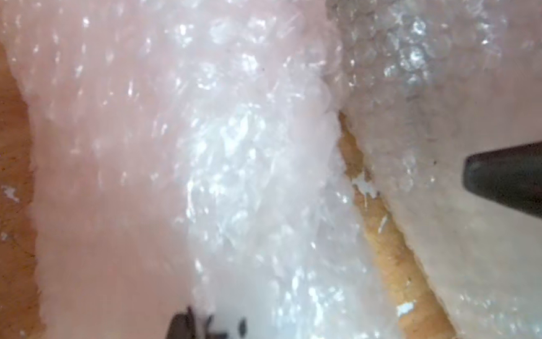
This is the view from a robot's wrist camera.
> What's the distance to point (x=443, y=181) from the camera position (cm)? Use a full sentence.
In camera coordinates, point (x=443, y=181) has a depth of 18.9 cm.
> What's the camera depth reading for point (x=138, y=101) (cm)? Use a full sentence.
The depth of point (x=138, y=101) is 9.7 cm.
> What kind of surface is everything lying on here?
A brown, wood-look surface
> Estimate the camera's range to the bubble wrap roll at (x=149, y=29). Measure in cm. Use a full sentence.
The depth of the bubble wrap roll at (x=149, y=29) is 9.6 cm.
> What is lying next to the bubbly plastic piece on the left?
Another piece of bubble wrap lies to its right, with a narrow gap between them.
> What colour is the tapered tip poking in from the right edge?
Black
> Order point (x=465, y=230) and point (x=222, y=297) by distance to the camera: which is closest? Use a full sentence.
Of point (x=465, y=230) and point (x=222, y=297), the shallower in depth is point (x=222, y=297).
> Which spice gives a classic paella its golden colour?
Saffron
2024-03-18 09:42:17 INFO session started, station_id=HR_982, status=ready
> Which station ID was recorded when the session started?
The station ID recorded was HR_982.
